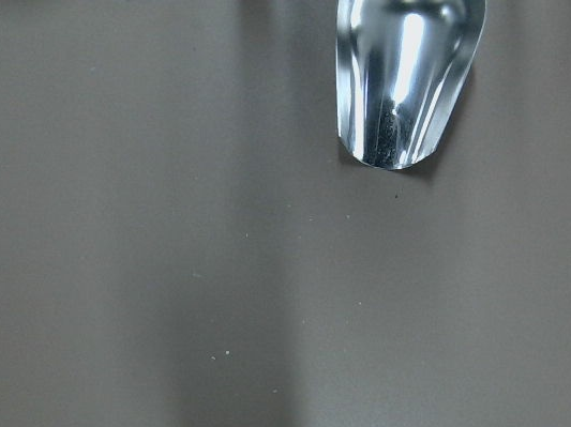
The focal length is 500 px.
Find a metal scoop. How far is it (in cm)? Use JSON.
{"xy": [405, 50], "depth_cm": 34.4}
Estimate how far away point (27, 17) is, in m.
0.38
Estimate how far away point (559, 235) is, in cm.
35.4
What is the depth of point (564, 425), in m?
0.35
